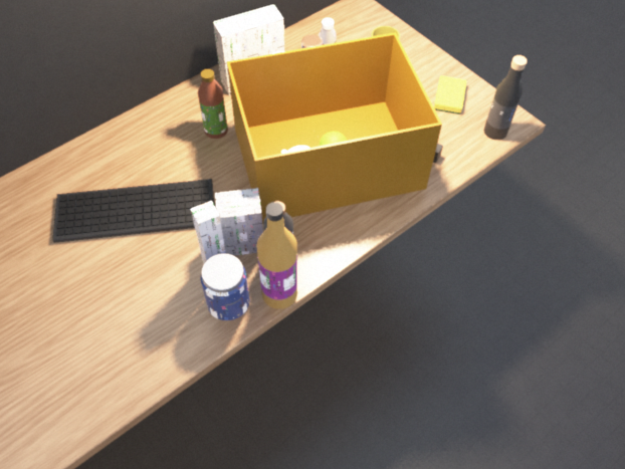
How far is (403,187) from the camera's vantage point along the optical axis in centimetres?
155.6

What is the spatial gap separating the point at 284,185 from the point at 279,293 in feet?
0.79

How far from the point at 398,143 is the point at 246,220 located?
0.36 m

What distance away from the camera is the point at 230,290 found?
1.29 meters

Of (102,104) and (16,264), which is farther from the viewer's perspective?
(102,104)

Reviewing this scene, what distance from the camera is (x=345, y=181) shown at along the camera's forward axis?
58.19 inches

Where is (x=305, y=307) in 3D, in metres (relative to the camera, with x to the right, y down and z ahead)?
(-0.021, 0.238, 2.177)

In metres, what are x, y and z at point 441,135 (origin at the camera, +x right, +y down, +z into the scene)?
(0.324, -0.250, 1.685)

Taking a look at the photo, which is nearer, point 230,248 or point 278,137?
point 230,248

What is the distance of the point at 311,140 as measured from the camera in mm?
1666

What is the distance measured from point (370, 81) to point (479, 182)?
3.136ft

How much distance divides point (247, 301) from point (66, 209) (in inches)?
19.27

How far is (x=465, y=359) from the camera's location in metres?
2.08

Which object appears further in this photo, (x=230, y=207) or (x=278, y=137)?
(x=278, y=137)

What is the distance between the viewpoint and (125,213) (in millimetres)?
1517

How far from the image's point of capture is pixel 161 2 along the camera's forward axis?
1563mm

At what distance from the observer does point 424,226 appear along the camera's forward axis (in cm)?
236.3
